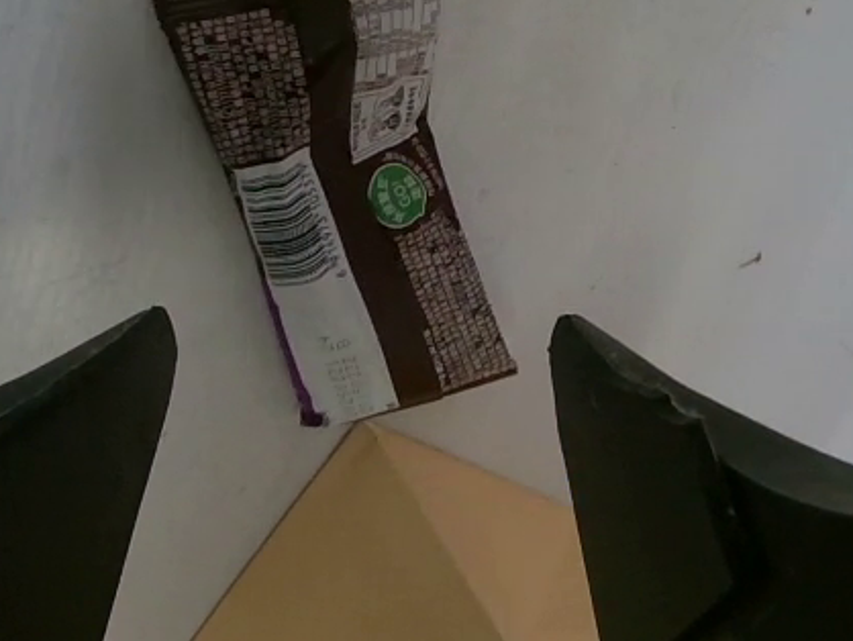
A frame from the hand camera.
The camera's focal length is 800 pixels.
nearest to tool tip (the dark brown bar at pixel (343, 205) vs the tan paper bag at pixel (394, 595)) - The dark brown bar
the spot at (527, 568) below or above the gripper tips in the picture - Below
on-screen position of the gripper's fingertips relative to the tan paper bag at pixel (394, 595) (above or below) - Above
